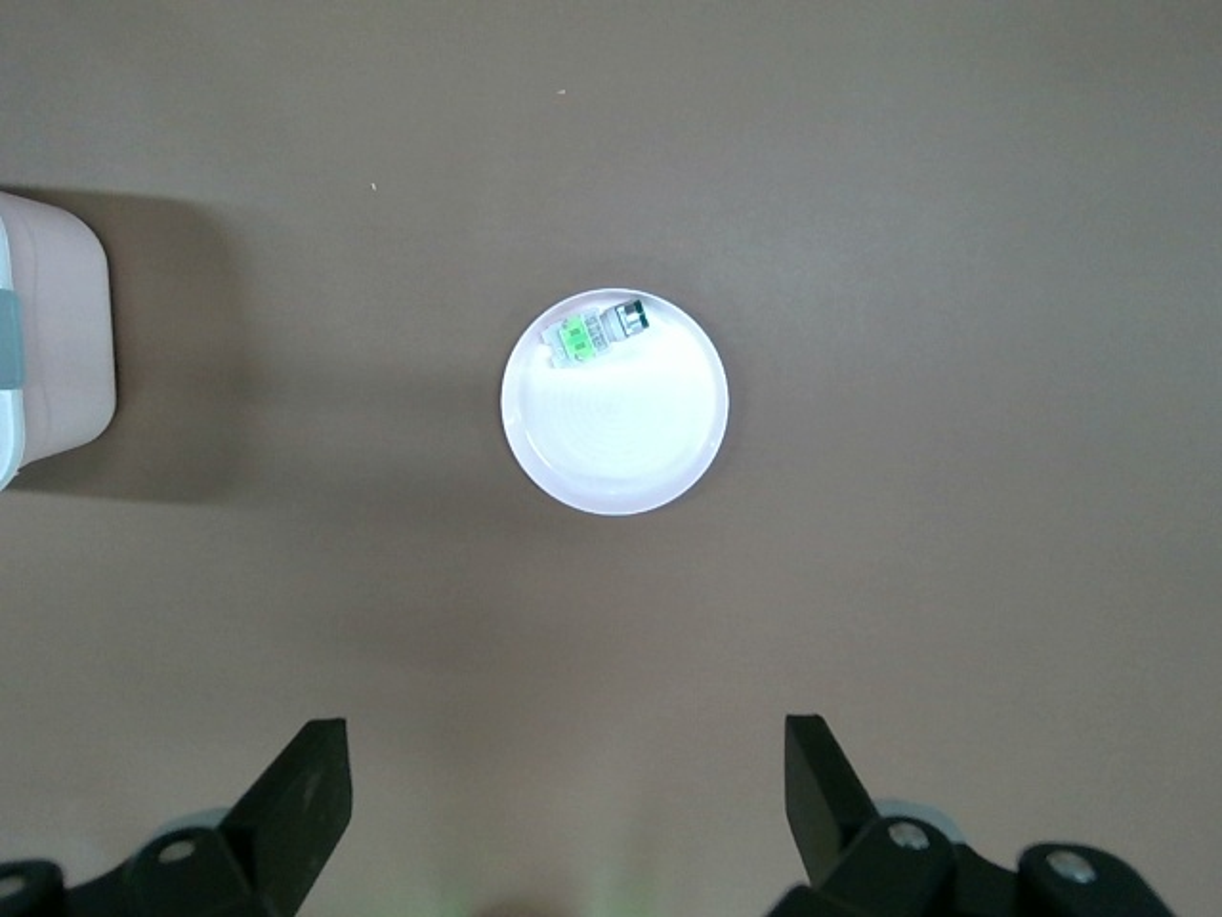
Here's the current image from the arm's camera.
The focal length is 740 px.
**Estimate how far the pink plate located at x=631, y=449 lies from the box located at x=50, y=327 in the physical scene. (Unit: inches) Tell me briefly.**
Roughly 17.4 inches in a straight line.

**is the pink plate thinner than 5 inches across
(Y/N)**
N

